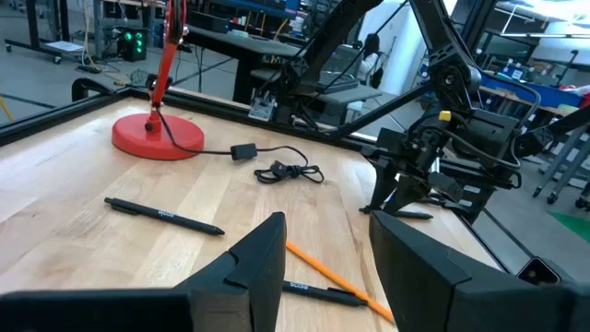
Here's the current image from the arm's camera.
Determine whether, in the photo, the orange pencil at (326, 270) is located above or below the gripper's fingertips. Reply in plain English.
In the photo, the orange pencil at (326, 270) is below the gripper's fingertips.
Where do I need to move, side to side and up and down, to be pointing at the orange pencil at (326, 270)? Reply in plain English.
Translate 2.3 cm to the right and 17.1 cm down.
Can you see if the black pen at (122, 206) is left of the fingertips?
Yes
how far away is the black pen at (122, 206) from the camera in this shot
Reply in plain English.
I'd estimate 35.1 cm.
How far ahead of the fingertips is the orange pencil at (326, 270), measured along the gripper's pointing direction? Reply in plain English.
Approximately 18.6 cm.
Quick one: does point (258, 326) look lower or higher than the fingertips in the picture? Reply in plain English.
Point (258, 326) is lower in the picture.
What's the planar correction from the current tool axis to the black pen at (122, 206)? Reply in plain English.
Aligning the claw with the black pen at (122, 206) in gripper coordinates takes 21.8 cm to the left and 10.5 cm down.
